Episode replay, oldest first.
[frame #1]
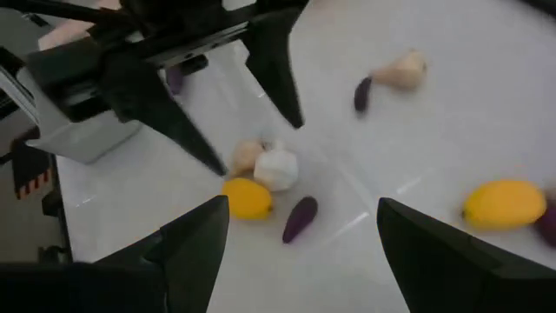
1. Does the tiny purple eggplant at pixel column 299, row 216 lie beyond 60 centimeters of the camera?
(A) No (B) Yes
A
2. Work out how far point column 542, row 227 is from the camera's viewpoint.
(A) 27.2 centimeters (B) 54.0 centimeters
A
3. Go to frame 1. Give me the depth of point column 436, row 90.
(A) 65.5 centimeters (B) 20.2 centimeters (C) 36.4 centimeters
C
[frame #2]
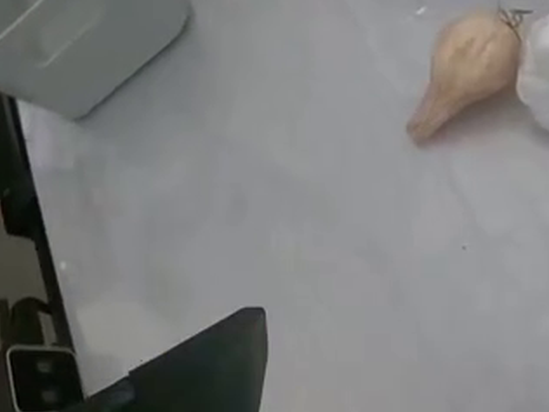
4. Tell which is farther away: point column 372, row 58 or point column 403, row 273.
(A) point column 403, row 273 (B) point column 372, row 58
B
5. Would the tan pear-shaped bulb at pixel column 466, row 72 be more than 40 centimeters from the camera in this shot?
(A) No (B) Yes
A
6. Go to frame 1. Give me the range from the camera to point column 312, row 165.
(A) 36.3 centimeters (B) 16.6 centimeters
A
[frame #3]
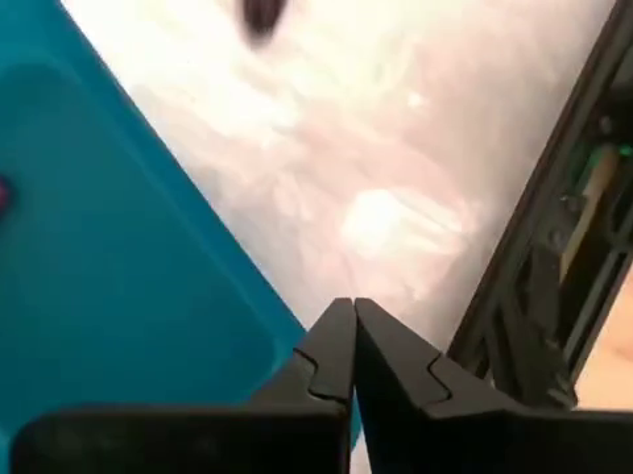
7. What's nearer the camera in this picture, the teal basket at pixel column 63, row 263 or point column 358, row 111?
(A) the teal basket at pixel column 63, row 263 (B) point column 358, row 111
A
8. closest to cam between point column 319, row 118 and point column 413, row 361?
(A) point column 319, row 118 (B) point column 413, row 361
B
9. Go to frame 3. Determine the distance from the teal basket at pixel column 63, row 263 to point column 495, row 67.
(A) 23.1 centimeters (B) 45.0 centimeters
A
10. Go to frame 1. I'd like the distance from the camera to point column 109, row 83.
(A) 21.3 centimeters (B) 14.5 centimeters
B
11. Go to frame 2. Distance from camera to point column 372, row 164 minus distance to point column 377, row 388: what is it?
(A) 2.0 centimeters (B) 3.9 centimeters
B
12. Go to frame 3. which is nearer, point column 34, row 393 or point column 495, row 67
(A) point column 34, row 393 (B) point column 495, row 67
A
